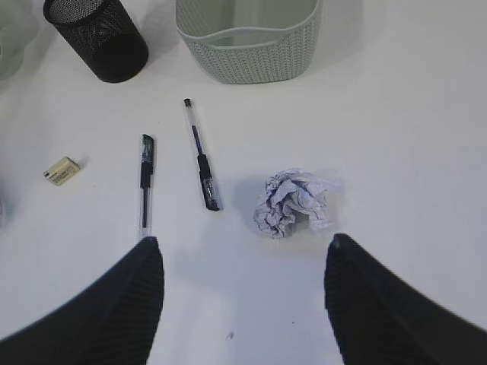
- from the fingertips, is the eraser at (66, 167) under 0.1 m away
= Nope
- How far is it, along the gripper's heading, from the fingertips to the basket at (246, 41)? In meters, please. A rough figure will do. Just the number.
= 0.28
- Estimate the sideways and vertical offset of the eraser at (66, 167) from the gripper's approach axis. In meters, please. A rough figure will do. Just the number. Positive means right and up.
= (-0.19, -0.10)
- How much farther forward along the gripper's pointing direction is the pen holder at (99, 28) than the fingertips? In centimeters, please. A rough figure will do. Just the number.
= 35
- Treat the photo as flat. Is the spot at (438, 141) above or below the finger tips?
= Above
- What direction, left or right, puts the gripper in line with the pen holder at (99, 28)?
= left
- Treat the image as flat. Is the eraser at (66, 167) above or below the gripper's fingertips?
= Above
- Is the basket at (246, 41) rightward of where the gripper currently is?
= Yep
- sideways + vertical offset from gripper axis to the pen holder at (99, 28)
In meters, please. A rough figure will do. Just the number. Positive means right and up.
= (-0.15, 0.04)
